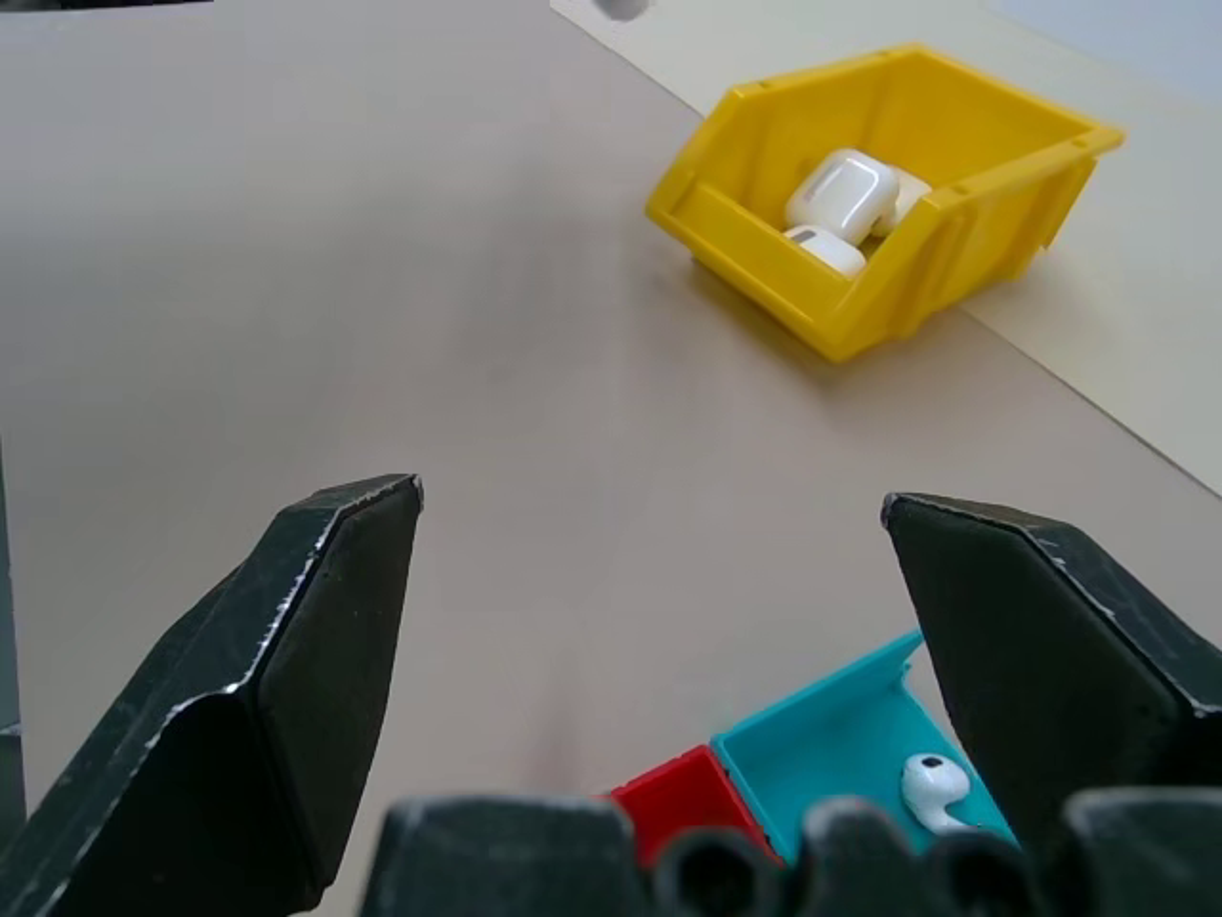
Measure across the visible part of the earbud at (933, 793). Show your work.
Real size ≈ 1.5 cm
Edges: (902, 793), (967, 793)
Size in the image = 967 - 902 = 65 px
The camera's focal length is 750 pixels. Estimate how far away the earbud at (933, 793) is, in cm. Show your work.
Depth = focal length · real size / size in the image = 750 · 1.5 / 65 = 17.3 cm
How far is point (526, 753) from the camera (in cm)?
20.1
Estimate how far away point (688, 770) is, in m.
0.16
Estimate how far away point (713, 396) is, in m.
0.30
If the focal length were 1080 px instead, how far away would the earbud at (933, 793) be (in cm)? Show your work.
Depth = focal length · real size / size in the image = 1080 · 1.5 / 65 = 24.9 cm
